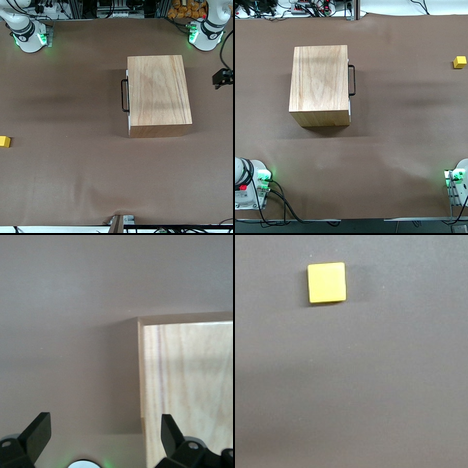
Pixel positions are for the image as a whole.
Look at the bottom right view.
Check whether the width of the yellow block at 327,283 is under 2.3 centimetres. no
